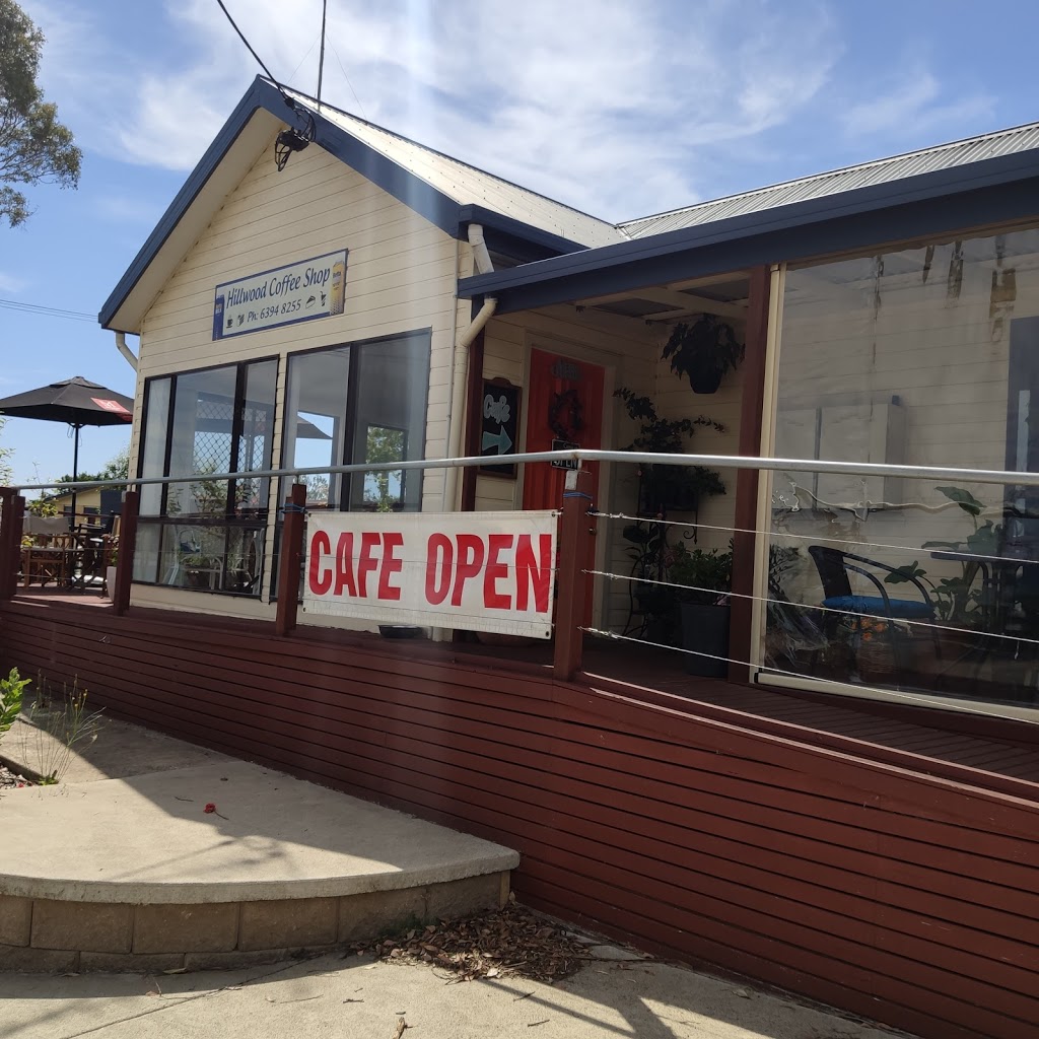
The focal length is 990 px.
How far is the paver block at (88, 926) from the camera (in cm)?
339.6
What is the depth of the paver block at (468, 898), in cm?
388.1
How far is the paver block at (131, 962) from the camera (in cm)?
338.5
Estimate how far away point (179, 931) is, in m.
3.40
